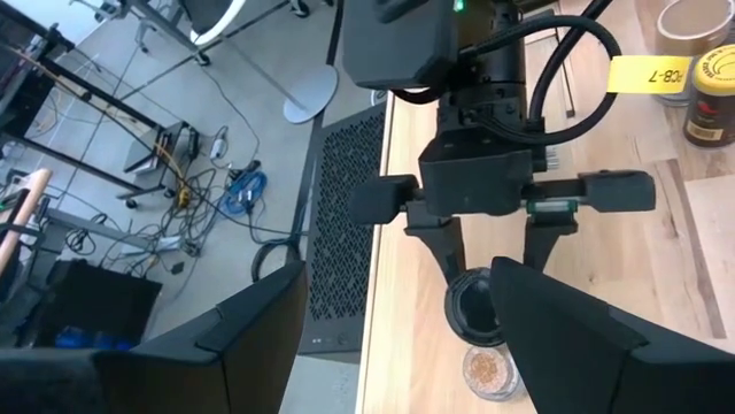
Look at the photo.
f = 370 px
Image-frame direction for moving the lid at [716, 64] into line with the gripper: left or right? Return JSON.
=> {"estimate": "left"}
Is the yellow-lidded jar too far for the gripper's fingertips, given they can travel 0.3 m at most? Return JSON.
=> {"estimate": true}
